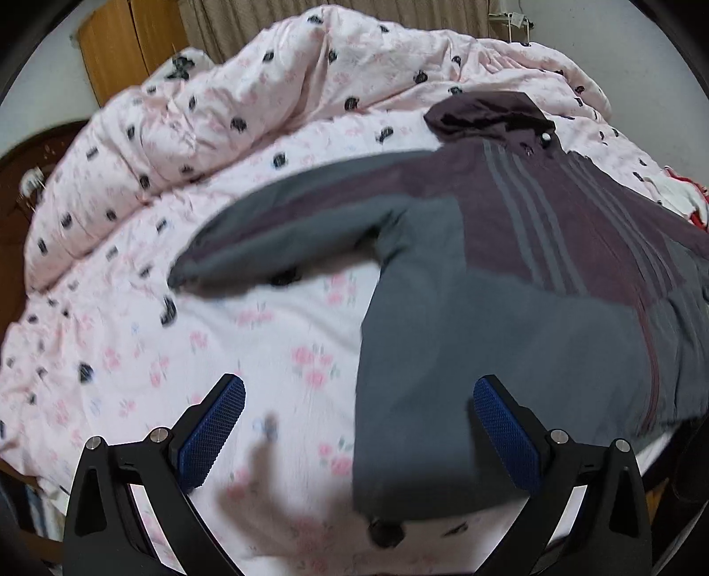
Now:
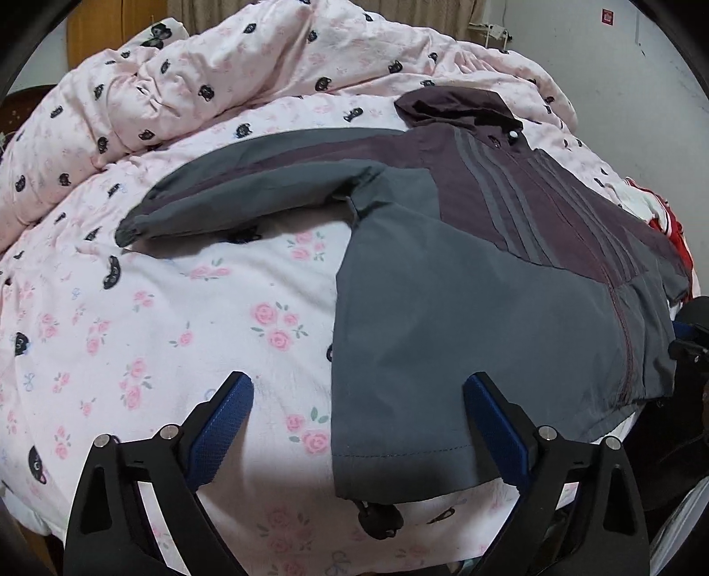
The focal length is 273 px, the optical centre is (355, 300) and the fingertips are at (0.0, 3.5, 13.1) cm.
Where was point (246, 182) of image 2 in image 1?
[279, 234]
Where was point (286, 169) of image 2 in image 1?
[315, 218]
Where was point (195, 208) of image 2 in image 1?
[236, 258]
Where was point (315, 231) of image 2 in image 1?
[349, 272]
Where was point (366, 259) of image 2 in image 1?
[388, 309]
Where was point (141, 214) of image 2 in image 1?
[189, 261]
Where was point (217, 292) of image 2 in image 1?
[262, 335]
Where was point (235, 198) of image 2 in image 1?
[270, 249]
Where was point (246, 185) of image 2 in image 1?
[279, 237]
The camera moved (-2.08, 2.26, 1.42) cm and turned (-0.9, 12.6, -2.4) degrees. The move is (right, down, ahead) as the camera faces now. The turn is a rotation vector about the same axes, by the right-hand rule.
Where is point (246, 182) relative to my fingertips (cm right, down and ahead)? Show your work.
Same point in image 1: (279, 234)
Lens distortion: too large to triangulate
Estimated depth ≈ 15.3 cm
Right of the camera ≈ -7.0 cm
Down from the camera ≈ -7.5 cm
Offset = (right, down, depth) - fingertips = (-7.0, -7.5, 15.3) - (0.0, 3.5, 13.1) = (-7.0, -11.0, 2.2) cm
Between the fingers? no
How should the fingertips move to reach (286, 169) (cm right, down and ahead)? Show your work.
Same point in image 1: (315, 218)
Lens distortion: too large to triangulate
Estimated depth ≈ 16.0 cm
Right of the camera ≈ -4.5 cm
Down from the camera ≈ -8.6 cm
Offset = (right, down, depth) - fingertips = (-4.5, -8.6, 16.0) - (0.0, 3.5, 13.1) = (-4.5, -12.1, 2.9) cm
Between the fingers? no
